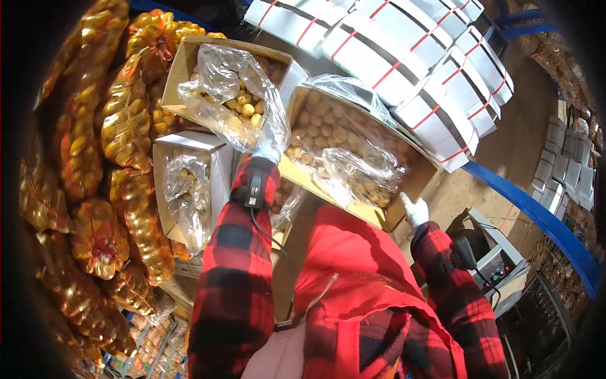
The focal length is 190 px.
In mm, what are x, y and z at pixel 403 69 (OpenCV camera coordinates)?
(353, -518, 575)

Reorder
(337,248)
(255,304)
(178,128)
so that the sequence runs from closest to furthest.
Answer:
(255,304), (337,248), (178,128)

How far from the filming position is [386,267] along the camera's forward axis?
1.644ft

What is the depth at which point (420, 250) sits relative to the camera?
14.29 inches

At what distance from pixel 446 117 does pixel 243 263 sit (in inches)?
33.95

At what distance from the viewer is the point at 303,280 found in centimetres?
47.5

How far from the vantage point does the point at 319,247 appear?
57.0 cm

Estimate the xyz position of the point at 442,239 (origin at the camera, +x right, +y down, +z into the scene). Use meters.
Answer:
(0.271, 0.081, 0.339)

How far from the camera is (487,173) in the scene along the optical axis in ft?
1.953

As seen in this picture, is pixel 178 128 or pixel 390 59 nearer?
pixel 390 59

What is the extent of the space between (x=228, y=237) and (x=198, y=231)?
0.434 metres

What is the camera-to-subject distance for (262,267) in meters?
0.288

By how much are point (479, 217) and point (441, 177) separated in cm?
42.3

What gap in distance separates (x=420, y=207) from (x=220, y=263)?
1.505 ft

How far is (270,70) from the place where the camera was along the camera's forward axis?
464 millimetres

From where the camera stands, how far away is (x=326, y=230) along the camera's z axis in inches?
25.22

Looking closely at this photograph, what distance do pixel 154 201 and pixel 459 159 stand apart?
1.313m

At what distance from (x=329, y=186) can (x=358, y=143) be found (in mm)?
157

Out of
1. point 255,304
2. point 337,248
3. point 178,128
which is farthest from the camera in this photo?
point 178,128

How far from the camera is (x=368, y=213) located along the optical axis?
564 mm

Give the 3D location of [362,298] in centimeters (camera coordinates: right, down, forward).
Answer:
(6.6, 13.3, 23.6)
